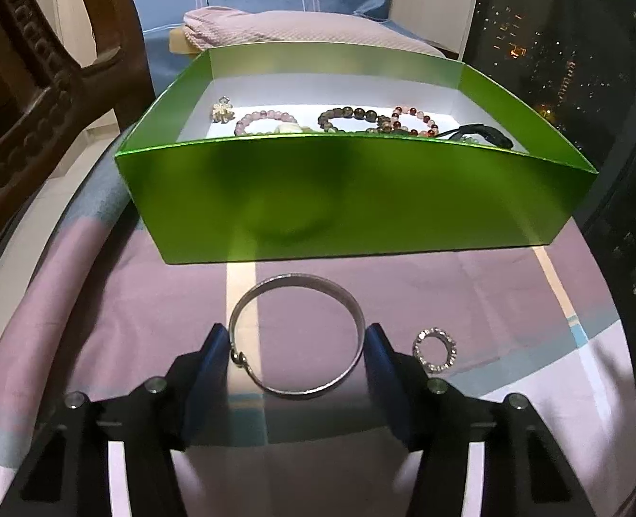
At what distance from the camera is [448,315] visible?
0.464 ft

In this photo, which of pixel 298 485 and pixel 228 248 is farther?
pixel 228 248

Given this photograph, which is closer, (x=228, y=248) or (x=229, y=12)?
(x=228, y=248)

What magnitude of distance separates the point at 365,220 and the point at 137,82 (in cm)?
21.8

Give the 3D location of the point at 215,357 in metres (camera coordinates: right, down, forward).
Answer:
(-0.037, 0.036, 0.097)

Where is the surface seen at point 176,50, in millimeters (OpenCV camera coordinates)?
(-193, -293, 298)

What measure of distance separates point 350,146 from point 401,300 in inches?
3.21

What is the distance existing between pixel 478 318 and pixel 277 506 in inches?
5.27

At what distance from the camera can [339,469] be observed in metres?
0.10

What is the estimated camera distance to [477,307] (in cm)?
14.5

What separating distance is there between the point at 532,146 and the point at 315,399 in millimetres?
247

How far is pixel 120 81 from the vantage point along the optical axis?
0.15 m

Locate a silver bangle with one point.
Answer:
[345, 372]

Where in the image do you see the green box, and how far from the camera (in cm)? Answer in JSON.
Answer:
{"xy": [357, 200], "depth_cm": 12.5}

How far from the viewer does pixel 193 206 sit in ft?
0.38

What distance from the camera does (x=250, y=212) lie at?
0.12 m

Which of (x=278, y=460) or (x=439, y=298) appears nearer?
(x=278, y=460)

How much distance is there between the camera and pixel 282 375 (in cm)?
11.7

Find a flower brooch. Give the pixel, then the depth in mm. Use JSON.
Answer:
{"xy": [221, 110], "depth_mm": 245}

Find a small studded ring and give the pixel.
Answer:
(434, 350)

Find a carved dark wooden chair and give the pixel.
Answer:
[10,110]

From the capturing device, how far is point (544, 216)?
14.9 cm
